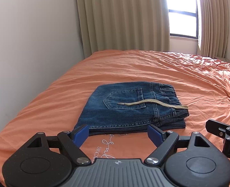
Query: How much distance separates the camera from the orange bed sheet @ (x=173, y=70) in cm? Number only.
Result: 65.0
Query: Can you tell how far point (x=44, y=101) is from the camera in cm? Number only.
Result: 47.4
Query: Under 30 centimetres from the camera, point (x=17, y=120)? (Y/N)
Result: N.
